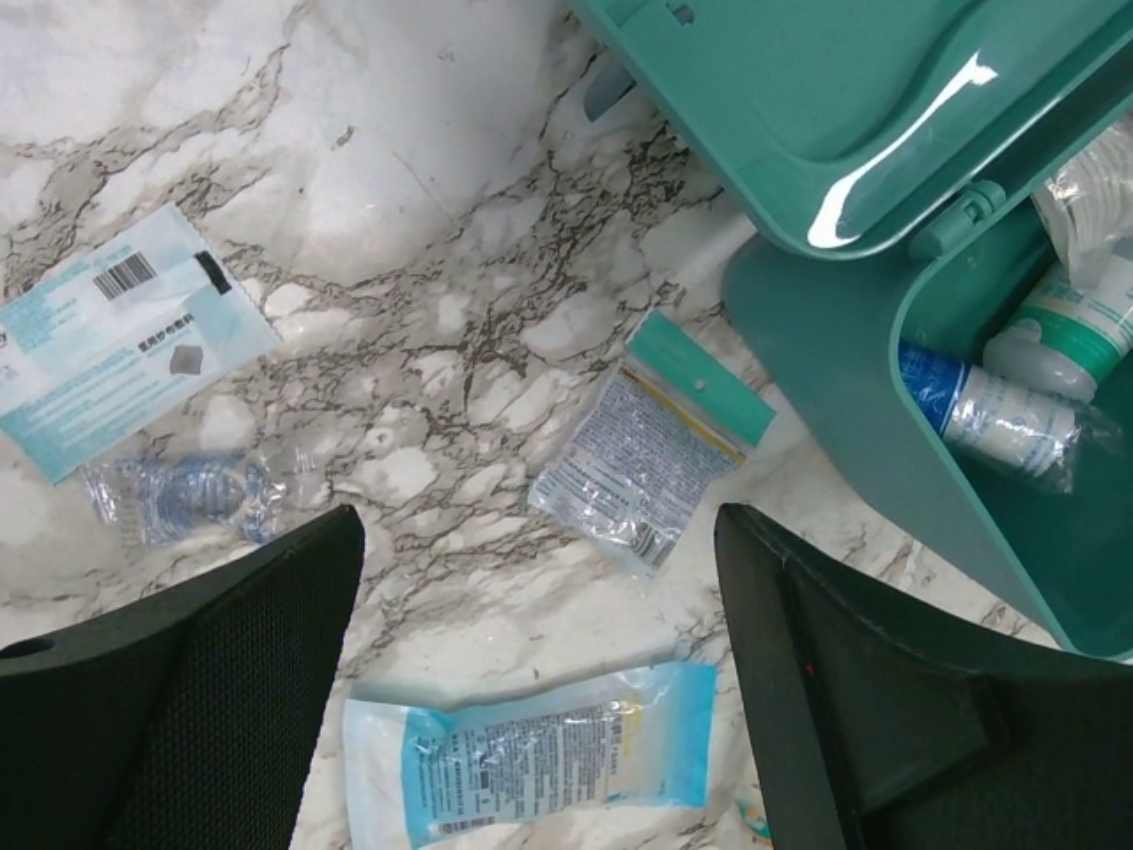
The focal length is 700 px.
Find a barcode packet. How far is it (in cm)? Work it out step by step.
Pixel: (675, 424)
Edge pixels: (593, 539), (714, 361)
Size in pixels = √((714 - 593)² + (539 - 361)²) = 215 px
Real size ≈ 9.1 cm
Distance from the camera = focal length × real size / size in pixels = 700 × 9.1 / 215 = 29.6 cm
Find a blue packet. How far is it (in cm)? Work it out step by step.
Pixel: (620, 735)
Edge pixels: (348, 777), (708, 736)
Size in pixels = √((708 - 348)² + (777 - 736)²) = 362 px
Real size ≈ 17.1 cm
Distance from the camera = focal length × real size / size in pixels = 700 × 17.1 / 362 = 33.1 cm
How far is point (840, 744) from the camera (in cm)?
8.4
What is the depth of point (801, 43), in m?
0.18
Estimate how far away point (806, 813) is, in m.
0.10
